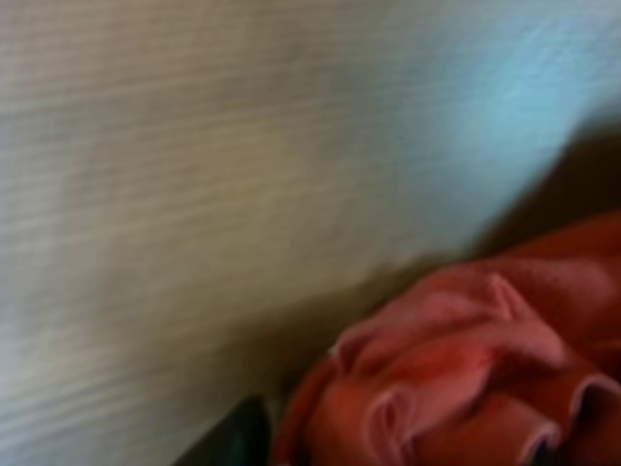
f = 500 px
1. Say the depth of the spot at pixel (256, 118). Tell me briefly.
The spot at pixel (256, 118) sits about 103 mm away.
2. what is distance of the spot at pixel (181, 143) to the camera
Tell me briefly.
The spot at pixel (181, 143) sits about 100 mm away.
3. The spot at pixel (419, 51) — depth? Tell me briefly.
Around 111 mm.
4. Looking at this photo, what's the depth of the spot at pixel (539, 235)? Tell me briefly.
Maybe 128 mm.
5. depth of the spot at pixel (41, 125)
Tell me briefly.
That's 94 mm.
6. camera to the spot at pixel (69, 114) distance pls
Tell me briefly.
Somewhere near 95 mm.
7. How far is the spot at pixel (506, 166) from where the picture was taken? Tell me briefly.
Around 122 mm.
